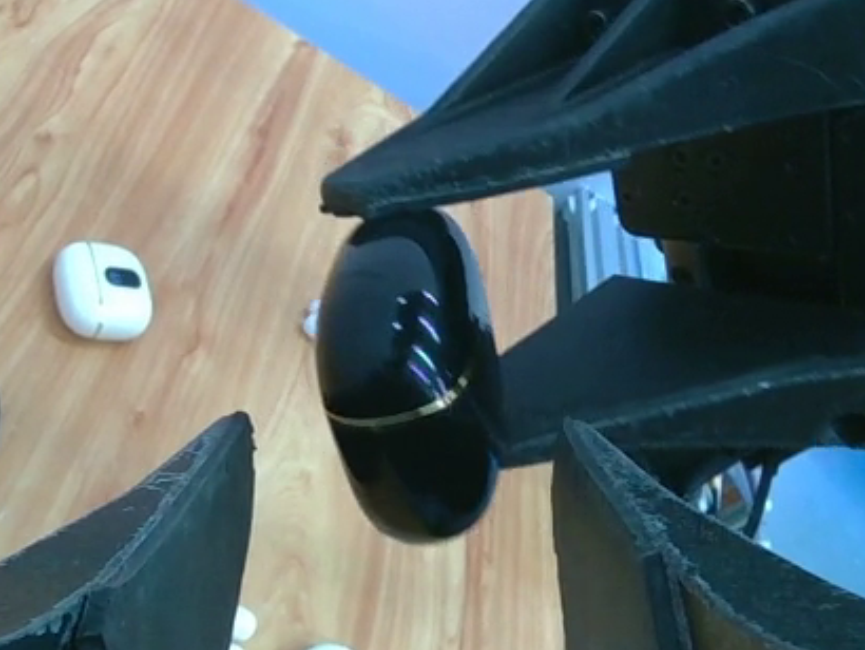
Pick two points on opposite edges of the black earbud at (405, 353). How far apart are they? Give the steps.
Real size ≈ 4.8 cm
Edges: (386, 219), (432, 539)
Size in pixels = √((432 − 386)² + (539 − 219)²) = 323 px
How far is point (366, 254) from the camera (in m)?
0.134
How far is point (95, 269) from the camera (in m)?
0.445
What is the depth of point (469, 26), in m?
0.759
